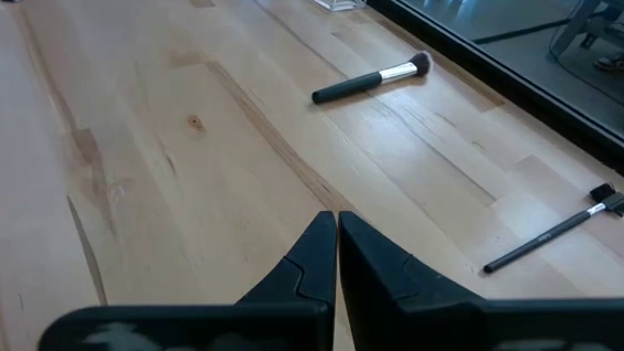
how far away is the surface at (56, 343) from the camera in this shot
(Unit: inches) 1.3
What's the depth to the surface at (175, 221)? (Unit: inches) 7.5
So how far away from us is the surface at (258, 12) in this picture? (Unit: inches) 14.6
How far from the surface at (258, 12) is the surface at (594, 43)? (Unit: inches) 130.0
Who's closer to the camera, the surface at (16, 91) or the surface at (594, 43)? surface at (16, 91)
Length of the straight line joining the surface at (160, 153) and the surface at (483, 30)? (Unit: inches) 117.9
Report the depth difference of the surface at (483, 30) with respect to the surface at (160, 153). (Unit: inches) 96.0
